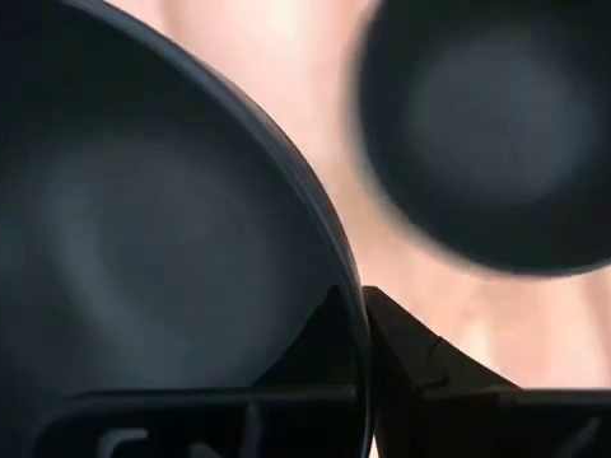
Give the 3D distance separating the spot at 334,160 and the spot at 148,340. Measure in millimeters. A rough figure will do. approximately 190 mm
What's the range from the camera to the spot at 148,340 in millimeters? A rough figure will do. approximately 147 mm
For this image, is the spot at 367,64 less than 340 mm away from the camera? yes
